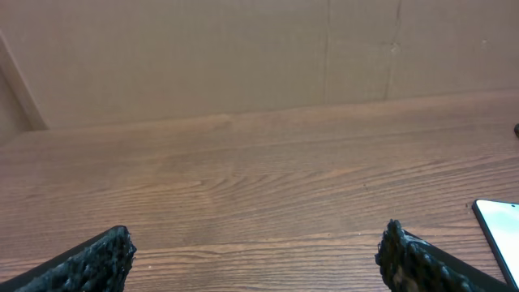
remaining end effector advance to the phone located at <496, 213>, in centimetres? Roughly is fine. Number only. 16
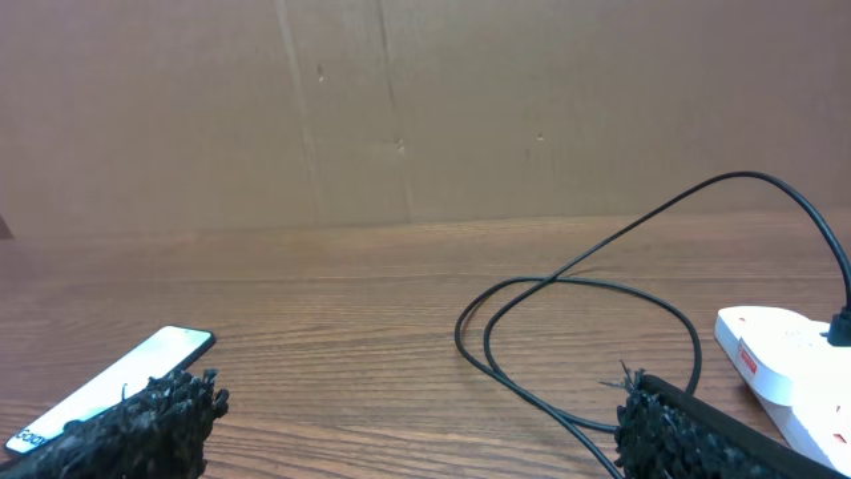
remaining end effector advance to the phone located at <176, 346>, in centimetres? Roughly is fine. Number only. 27
